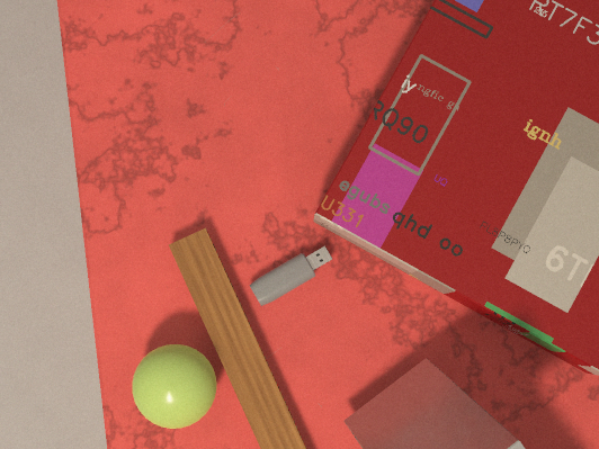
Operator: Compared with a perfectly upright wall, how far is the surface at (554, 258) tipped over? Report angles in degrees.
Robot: 90°
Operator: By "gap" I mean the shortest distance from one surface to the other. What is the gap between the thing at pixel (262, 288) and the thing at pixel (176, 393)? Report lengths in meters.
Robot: 0.040 m
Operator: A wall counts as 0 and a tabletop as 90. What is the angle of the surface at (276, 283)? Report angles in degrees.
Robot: 90°
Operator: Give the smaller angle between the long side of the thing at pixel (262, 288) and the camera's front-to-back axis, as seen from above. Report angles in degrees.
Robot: 57°
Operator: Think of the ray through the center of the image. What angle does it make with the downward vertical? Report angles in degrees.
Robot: 6°
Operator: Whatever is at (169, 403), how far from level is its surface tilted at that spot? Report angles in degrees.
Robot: 20°
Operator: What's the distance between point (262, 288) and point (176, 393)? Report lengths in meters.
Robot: 0.074 m
